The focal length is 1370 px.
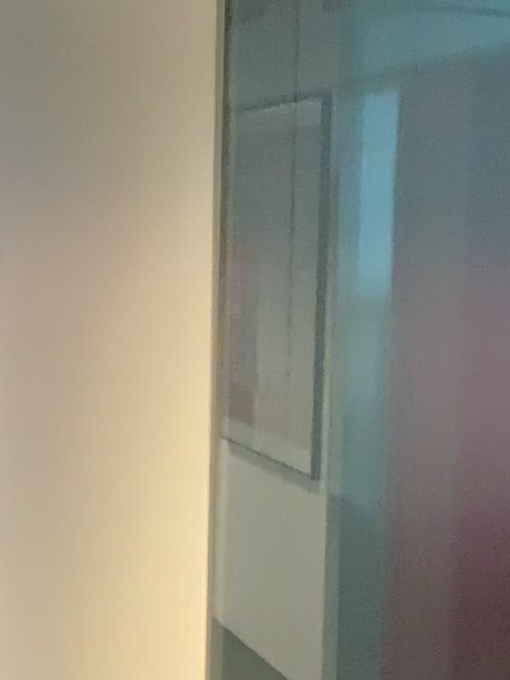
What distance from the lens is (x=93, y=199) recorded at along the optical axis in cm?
123

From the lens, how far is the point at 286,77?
2.94ft

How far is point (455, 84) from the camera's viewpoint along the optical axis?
37.5 inches

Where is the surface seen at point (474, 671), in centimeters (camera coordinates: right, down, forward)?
(37, 55, 229)

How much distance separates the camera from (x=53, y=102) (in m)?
1.39

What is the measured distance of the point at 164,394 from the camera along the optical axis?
1.01m

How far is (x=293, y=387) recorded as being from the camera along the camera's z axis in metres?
0.92

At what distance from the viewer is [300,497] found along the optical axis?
926mm

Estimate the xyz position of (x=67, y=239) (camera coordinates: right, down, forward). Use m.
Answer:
(-0.18, -0.10, 1.33)

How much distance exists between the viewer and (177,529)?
0.99m

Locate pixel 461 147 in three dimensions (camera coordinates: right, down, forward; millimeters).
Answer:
(144, -134, 959)

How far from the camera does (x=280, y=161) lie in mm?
901
